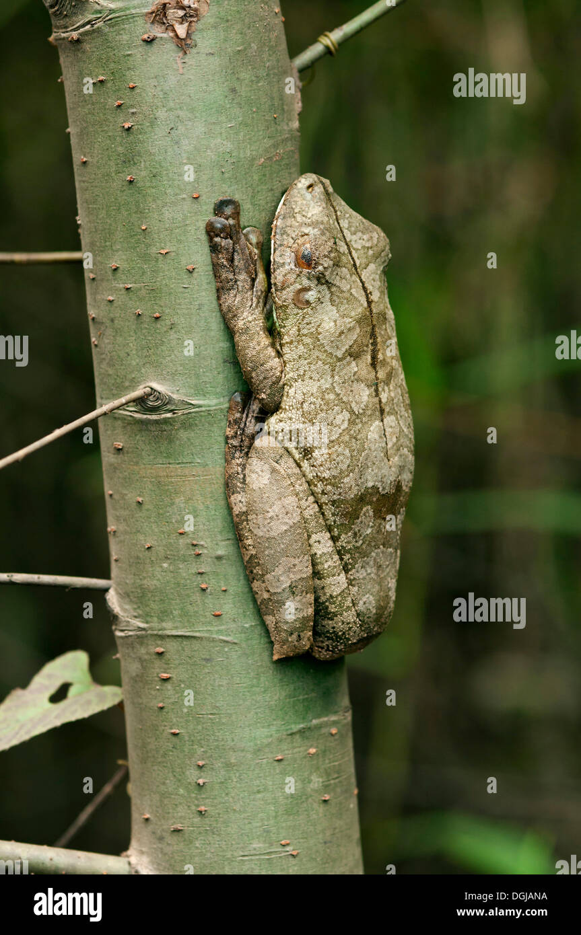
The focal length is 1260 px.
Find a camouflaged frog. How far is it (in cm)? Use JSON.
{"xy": [314, 422], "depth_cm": 20.1}
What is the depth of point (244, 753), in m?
0.192
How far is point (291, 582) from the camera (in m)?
0.197
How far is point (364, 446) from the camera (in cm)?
20.4
